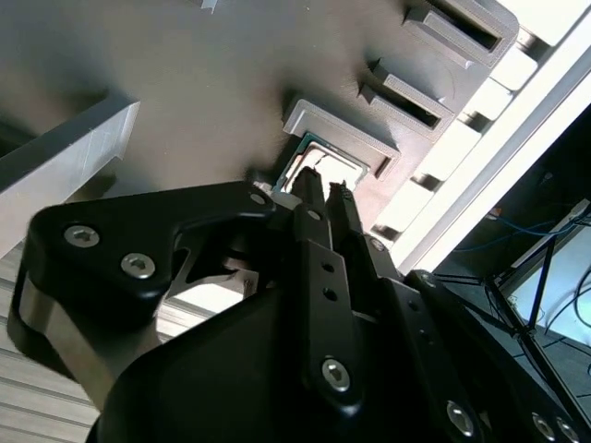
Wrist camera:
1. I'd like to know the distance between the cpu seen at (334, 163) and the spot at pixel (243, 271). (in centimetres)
around 9.0 centimetres
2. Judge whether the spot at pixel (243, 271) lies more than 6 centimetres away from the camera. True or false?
true
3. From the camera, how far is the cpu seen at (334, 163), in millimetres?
around 181 millimetres
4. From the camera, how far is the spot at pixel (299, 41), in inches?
around 6.4 inches
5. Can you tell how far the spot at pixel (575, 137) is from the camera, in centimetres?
around 106.0 centimetres
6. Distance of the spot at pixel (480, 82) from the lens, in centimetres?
around 17.2 centimetres
